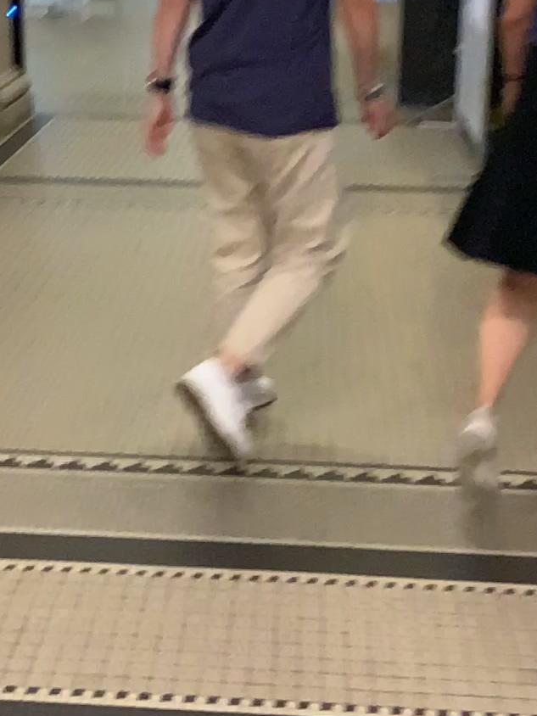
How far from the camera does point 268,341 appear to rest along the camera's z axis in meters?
4.00

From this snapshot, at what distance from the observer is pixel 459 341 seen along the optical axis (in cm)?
404

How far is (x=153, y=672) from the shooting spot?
8.05ft

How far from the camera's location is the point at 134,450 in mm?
3316

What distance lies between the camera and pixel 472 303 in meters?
4.37

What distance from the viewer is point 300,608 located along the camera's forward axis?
2.68m

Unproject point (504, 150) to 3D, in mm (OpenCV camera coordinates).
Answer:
(524, -462, 3001)

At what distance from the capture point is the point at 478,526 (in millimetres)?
2992

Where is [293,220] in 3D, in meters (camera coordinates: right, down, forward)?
(0.06, -0.34, 3.29)

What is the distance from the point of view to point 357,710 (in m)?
2.35

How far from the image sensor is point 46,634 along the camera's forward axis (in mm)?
2565

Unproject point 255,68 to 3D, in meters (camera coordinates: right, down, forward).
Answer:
(-0.03, -0.66, 3.05)
